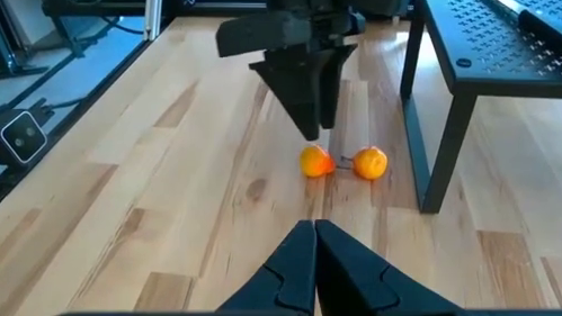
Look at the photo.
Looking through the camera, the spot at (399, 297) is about 6.1 centimeters away.
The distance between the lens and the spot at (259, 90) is 49.7 centimeters.
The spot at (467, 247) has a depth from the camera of 29.4 centimeters.
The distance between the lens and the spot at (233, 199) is 34.6 centimeters.
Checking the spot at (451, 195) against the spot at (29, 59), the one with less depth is the spot at (451, 195).
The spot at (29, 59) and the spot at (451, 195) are 301.8 centimeters apart.
